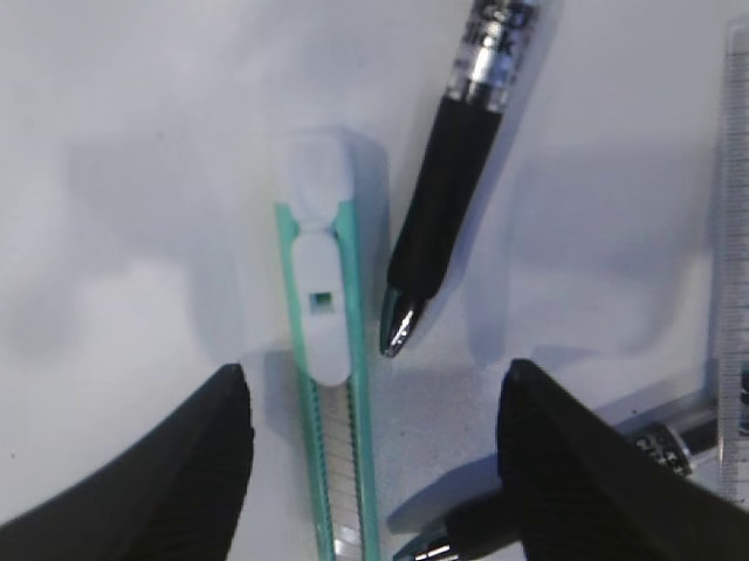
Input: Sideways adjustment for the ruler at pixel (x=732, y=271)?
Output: From here, 3.1 inches to the right.
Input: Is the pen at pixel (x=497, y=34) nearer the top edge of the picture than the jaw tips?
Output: Yes.
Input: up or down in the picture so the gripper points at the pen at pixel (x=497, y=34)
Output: Shift up, then it points at the pen at pixel (x=497, y=34).
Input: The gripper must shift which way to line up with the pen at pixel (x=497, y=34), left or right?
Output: Right!
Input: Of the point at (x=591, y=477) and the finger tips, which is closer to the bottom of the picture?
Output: The point at (x=591, y=477) is closer to the bottom edge than the finger tips.
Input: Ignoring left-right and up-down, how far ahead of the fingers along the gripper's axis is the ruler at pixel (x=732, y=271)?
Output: That'd be 0.4 inches.
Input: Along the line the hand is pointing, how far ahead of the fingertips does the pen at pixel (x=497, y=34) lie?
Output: Roughly 0.3 inches.
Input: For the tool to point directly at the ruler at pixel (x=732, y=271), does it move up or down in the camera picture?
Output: Looks like up.
